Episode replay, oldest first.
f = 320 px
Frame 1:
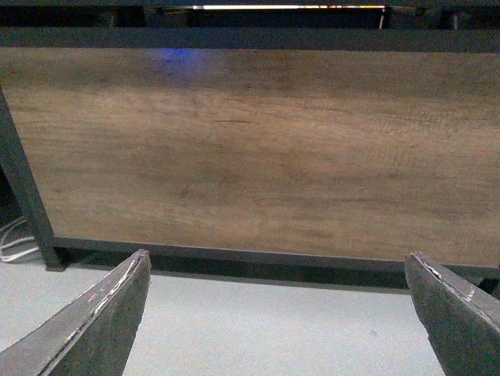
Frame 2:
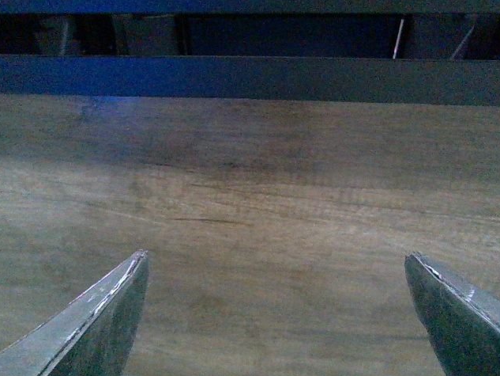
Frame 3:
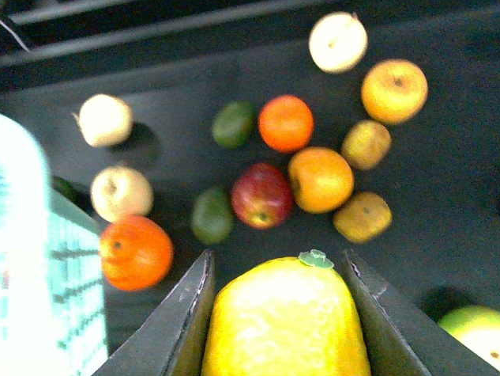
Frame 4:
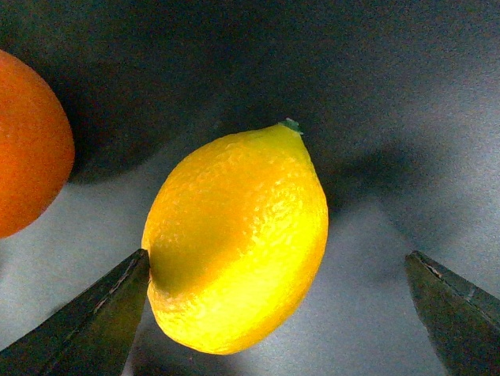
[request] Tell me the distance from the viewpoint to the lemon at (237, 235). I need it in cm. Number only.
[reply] 8.7
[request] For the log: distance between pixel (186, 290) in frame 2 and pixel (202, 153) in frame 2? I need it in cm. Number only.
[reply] 17.0
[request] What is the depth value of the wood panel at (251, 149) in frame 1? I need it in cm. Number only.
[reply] 54.8
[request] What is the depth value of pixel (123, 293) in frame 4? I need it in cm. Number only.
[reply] 8.0
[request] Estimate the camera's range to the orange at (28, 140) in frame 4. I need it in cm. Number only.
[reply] 13.0
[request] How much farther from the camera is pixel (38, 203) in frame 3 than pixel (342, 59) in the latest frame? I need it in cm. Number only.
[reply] 2.5
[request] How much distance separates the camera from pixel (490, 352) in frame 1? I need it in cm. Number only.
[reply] 6.9
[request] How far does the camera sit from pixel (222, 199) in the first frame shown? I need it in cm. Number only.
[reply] 60.9
